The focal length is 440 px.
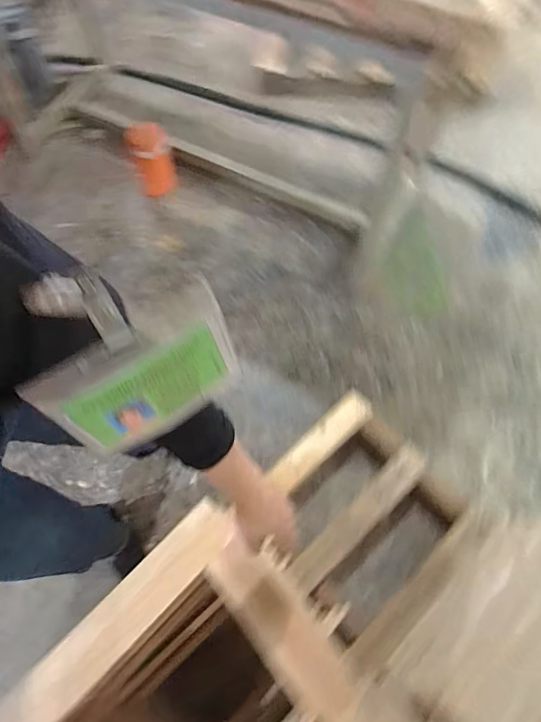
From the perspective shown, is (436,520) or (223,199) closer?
(436,520)

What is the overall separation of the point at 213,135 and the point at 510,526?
193.7cm

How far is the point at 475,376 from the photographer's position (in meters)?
1.63

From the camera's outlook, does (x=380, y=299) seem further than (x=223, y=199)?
No

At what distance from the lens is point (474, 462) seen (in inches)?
54.06

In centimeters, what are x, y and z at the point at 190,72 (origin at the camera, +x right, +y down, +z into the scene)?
(-38.6, -136.0, 218.0)

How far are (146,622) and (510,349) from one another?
1566mm

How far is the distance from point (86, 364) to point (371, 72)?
87.40 inches

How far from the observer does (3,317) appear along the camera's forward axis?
18.6 cm

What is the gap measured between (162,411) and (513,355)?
5.648 feet

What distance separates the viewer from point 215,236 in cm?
173.2

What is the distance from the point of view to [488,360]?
65.99 inches

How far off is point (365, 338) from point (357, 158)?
845 millimetres

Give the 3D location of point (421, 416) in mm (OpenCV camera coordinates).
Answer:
(486, 182, 1462)

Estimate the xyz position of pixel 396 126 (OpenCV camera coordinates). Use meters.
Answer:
(0.499, -0.931, 1.876)

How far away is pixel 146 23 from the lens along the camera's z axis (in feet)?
7.50

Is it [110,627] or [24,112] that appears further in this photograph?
[24,112]

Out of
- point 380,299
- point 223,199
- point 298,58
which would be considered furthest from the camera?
point 298,58

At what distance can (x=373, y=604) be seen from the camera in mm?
1158

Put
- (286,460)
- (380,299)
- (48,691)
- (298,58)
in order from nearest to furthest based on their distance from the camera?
(48,691)
(286,460)
(380,299)
(298,58)

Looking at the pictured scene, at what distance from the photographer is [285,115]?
2.06 m

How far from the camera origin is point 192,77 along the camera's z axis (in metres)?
2.21

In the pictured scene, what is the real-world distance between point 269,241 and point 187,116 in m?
0.82
